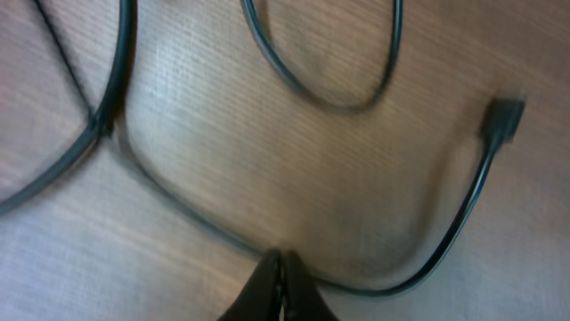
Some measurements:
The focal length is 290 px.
Could you tell me how long the plug is in the real world in mm? Format: JSON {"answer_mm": 21}
how wide would u say the plug is
Use mm. Format: JSON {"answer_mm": 13}
